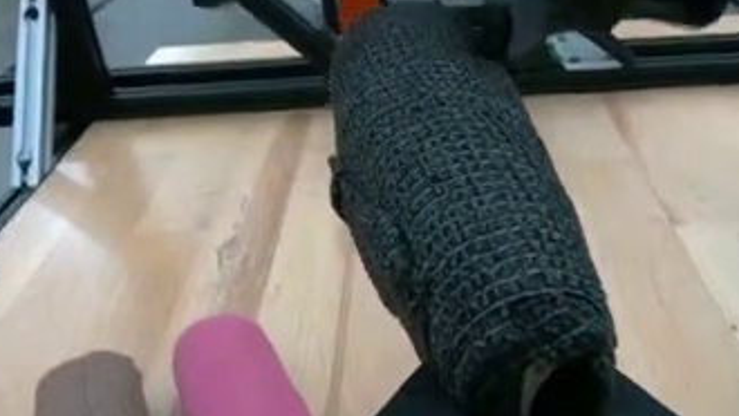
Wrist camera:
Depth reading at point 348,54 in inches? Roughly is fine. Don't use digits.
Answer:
Five inches.
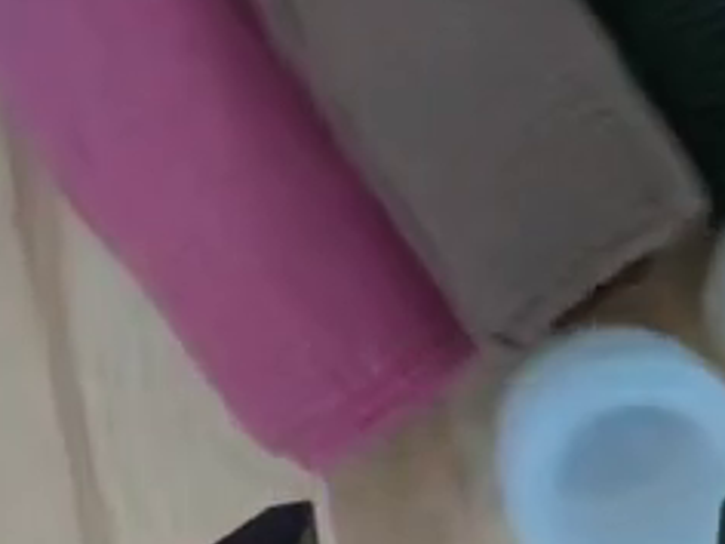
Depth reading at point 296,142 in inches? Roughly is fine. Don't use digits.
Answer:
Six inches.
